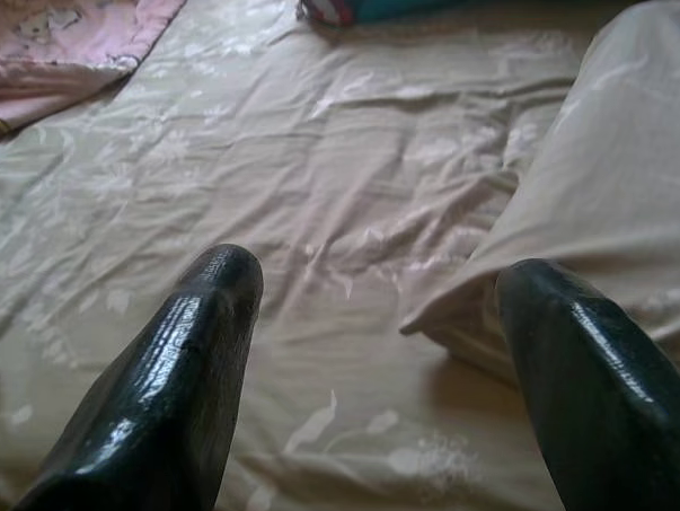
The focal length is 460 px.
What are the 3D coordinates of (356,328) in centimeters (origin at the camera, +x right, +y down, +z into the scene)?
(1.7, 7.7, 47.4)

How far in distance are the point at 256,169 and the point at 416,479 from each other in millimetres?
469

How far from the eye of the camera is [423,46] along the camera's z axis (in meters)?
0.808

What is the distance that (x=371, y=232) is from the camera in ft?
1.811

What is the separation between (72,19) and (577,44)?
1095mm

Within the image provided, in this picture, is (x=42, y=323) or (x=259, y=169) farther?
(x=259, y=169)

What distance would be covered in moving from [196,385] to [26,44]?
4.102ft

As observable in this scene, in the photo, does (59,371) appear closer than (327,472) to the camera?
No

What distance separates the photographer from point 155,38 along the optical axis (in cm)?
97.4

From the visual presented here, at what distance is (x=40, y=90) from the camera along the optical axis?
841 mm

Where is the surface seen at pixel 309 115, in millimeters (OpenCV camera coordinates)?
(-51, -229, 734)

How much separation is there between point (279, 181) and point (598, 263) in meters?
0.428

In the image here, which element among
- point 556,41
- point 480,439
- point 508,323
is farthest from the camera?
point 556,41

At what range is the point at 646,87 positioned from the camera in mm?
497

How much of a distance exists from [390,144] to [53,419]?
0.533m

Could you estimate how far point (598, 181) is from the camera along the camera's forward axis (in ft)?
1.364

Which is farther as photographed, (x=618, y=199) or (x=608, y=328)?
(x=618, y=199)

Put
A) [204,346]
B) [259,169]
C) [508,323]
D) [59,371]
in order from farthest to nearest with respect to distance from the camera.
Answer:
1. [259,169]
2. [59,371]
3. [508,323]
4. [204,346]

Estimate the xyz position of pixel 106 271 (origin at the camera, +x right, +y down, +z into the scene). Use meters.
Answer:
(-0.299, 0.020, 0.575)

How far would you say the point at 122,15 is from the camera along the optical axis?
104.5 centimetres

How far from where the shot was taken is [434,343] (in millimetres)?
448

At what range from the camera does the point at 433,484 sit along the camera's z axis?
1.223 ft
